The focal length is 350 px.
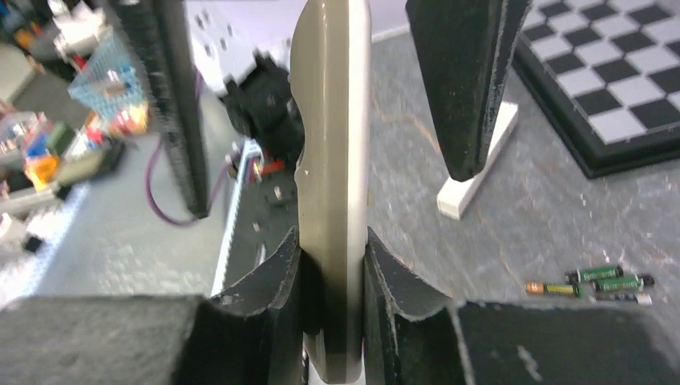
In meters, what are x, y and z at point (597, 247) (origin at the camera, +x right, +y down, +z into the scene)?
(0.240, 0.050, 0.317)

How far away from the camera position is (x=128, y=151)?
0.68 metres

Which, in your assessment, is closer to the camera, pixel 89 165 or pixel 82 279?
pixel 82 279

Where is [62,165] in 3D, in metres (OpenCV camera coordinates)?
(-0.562, -0.057, 0.700)

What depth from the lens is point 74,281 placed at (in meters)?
0.52

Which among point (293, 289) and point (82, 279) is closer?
point (293, 289)

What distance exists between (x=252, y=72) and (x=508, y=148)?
0.31 m

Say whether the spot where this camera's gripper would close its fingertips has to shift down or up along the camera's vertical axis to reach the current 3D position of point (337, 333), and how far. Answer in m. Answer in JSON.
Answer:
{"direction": "down", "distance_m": 0.028}

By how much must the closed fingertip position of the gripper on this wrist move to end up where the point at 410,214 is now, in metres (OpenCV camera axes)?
(0.085, 0.007, 0.250)

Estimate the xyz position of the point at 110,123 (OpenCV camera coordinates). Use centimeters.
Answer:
(-49.1, -15.0, 74.0)

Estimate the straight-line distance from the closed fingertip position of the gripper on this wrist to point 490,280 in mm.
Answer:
244

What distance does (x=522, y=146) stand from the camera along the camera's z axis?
0.40 meters

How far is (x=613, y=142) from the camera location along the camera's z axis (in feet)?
1.08

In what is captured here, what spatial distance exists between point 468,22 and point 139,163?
0.68m

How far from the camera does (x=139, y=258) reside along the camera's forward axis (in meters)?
0.50

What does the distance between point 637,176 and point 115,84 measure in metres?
0.85

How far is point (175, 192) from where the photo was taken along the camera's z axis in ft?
1.85

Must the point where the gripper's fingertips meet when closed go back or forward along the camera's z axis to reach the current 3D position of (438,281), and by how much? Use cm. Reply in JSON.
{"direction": "forward", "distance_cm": 19.7}

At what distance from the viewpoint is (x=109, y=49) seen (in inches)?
30.98

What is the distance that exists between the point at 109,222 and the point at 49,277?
0.12 metres

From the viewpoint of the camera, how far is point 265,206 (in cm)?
47.4

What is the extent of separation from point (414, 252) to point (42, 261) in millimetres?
613

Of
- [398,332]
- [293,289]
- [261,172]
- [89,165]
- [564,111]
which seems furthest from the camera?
[89,165]

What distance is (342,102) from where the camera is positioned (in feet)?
0.31

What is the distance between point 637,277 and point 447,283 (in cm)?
15.3

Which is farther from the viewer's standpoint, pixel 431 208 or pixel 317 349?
pixel 431 208

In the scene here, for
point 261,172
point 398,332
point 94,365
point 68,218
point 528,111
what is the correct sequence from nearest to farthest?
point 94,365 → point 398,332 → point 528,111 → point 261,172 → point 68,218
